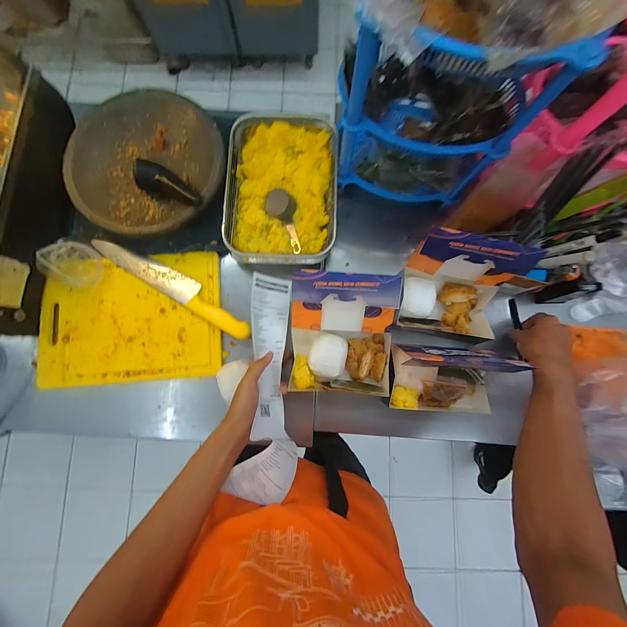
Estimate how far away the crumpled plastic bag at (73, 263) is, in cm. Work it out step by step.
Edges: (35, 253), (103, 272)
Real size across the line of sight ≈ 13.3 cm
Size in the image = sqrt((103 - 35)^2 + (272 - 253)^2) = 71 px
Focal length ≈ 280 px
Depth = focal length * real size / size in the image = 280 * 13.3 / 71 = 52.5 cm
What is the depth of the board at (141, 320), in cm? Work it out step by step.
Edges: (39, 319), (220, 303)
Real size across the line of sight ≈ 35.8 cm
Size in the image = sqrt((220 - 39)^2 + (319 - 303)^2) = 182 px
Depth = focal length * real size / size in the image = 280 * 35.8 / 182 = 55.1 cm
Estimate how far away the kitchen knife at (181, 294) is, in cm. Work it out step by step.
Edges: (95, 239), (250, 337)
Real size across the line of sight ≈ 36.1 cm
Size in the image = sqrt((250 - 95)^2 + (337 - 239)^2) = 183 px
Depth = focal length * real size / size in the image = 280 * 36.1 / 183 = 55.2 cm
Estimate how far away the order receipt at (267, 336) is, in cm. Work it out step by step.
Edges: (288, 279), (256, 503)
Real size across the line of sight ≈ 37.6 cm
Size in the image = sqrt((288 - 256)^2 + (503 - 279)^2) = 226 px
Depth = focal length * real size / size in the image = 280 * 37.6 / 226 = 46.6 cm
